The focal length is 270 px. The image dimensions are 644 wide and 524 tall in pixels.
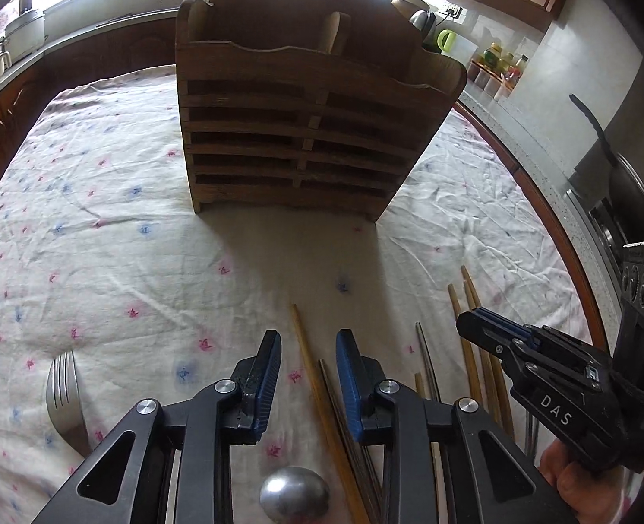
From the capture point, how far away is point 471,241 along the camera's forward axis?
0.779ft

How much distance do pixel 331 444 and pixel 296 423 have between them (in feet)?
0.074

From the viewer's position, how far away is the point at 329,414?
0.126 metres

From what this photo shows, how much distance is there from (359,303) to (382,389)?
9.0cm

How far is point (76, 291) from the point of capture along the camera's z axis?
0.369ft

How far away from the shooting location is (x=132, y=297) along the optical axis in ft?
0.410

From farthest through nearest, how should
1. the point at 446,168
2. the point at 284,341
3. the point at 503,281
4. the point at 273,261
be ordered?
the point at 446,168 > the point at 503,281 > the point at 273,261 > the point at 284,341

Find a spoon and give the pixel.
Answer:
(295, 496)

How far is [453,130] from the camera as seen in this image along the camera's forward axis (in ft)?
1.314

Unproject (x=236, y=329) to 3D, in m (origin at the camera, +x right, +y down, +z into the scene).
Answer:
(-0.046, 0.036, 0.136)

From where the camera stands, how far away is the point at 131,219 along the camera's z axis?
0.149 m

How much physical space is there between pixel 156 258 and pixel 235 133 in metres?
0.088

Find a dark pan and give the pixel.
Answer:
(621, 181)

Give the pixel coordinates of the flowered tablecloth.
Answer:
[103, 246]

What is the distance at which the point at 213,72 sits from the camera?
0.300 feet

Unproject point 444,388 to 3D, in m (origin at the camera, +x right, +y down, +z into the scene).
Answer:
(0.084, 0.083, 0.151)

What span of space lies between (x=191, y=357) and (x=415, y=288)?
0.502 ft

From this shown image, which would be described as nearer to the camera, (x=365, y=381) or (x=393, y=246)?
(x=365, y=381)

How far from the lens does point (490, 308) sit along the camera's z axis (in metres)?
0.200

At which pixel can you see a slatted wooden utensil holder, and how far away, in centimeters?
(301, 129), 13.0 centimeters
